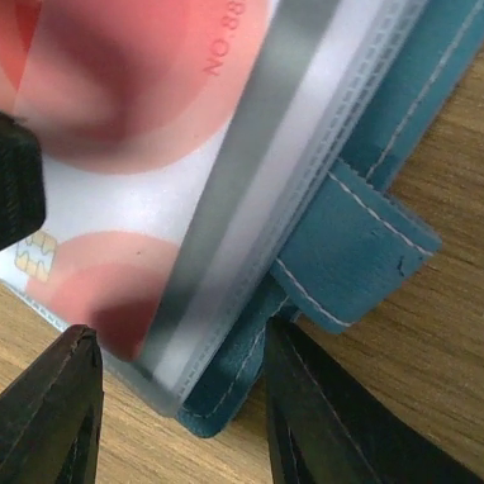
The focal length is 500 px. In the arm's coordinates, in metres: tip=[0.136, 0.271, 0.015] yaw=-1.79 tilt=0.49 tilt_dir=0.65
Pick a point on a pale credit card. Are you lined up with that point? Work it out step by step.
Pale credit card: at (118, 1)
Where the gripper would land: (183, 352)
Offset right in the image ~ -0.006 m
Offset up in the image ~ 0.063 m
Image right, in the arm's axes = (cos(yaw), sin(yaw)) = (cos(-1.79), sin(-1.79)) = (-0.217, -0.976)
Image up, in the arm's axes = (-sin(yaw), cos(yaw)) = (0.976, -0.217)
Move = offset right * image right + offset up * image up = -0.006 * (-0.217, -0.976) + 0.063 * (0.976, -0.217) = (0.063, -0.008) m
New position = tip + move = (0.136, 0.271) + (0.063, -0.008) = (0.199, 0.263) m
Length of the move = sqrt(0.063**2 + (-0.008)**2) = 0.064 m
Lined up (within 0.02 m)? 0.064 >= 0.02, so no
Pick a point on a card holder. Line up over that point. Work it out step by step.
Card holder: at (318, 280)
Where the gripper would land: (183, 352)
Offset right in the image ~ 0.025 m
Offset up in the image ~ 0.020 m
Image right, in the arm's axes = (cos(yaw), sin(yaw)) = (cos(-1.79), sin(-1.79)) = (-0.217, -0.976)
Image up, in the arm's axes = (-sin(yaw), cos(yaw)) = (0.976, -0.217)
Move = offset right * image right + offset up * image up = 0.025 * (-0.217, -0.976) + 0.020 * (0.976, -0.217) = (0.014, -0.029) m
New position = tip + move = (0.136, 0.271) + (0.014, -0.029) = (0.150, 0.242) m
Length of the move = sqrt(0.014**2 + (-0.029)**2) = 0.032 m
Lined up before the move (within 0.02 m)? 0.032 >= 0.02, so no
